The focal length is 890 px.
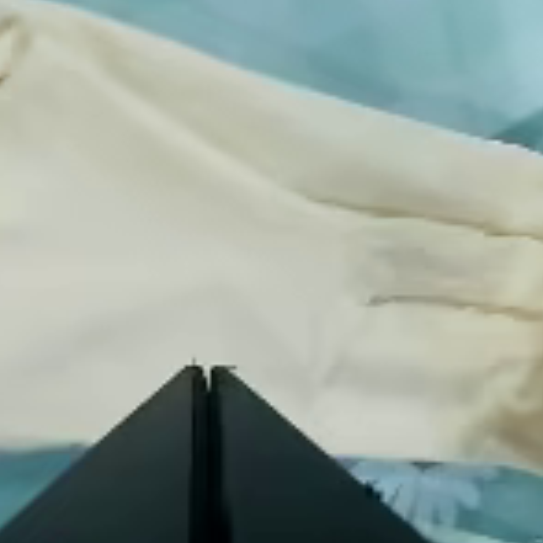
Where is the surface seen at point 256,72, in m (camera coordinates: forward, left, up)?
(0.379, 0.006, 0.085)

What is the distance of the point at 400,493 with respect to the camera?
18.69 inches

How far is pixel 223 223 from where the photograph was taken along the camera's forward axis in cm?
38.1

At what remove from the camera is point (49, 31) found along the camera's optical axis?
32.6cm

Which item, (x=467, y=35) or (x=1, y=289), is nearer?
(x=1, y=289)

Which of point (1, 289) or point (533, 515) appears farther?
point (533, 515)

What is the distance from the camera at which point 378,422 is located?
45.5cm

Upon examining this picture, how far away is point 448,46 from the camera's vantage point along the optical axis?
17.18 inches

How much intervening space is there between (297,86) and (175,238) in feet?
0.284

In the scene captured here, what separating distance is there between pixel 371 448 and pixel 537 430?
11.4 centimetres

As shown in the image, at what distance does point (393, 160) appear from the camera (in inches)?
16.42

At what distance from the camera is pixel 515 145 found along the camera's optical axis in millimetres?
462

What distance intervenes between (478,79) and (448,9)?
0.130 ft

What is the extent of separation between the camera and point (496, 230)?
1.533 feet

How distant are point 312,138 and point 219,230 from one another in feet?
0.192

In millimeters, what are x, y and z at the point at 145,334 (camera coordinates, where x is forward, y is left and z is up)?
(373, 53, -27)

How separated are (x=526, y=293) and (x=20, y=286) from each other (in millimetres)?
276

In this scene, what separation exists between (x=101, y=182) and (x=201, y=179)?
44mm

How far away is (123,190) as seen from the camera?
0.356 m

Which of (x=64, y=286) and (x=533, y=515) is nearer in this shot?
(x=64, y=286)

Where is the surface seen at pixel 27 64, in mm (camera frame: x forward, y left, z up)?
(324, 90, 77)
